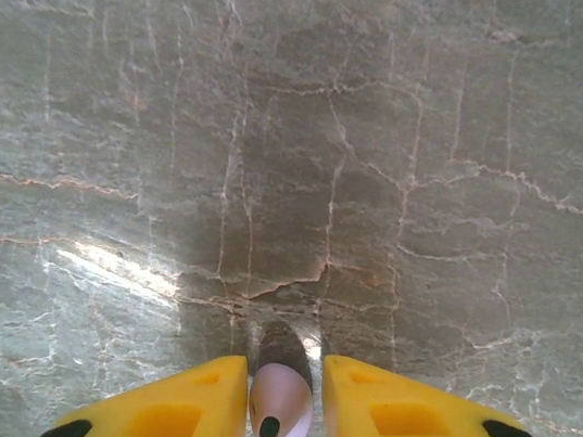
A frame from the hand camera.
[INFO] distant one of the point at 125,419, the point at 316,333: point at 316,333
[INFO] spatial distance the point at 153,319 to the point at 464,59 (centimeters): 8.3
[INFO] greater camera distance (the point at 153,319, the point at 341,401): point at 153,319
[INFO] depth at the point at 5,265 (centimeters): 9.1
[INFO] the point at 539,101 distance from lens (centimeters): 7.9
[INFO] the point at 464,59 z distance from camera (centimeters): 7.7
